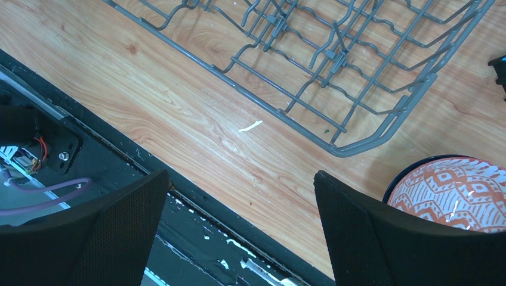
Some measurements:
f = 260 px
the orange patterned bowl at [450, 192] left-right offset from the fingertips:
21.2 centimetres to the right
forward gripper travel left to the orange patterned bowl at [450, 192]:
4.9 centimetres
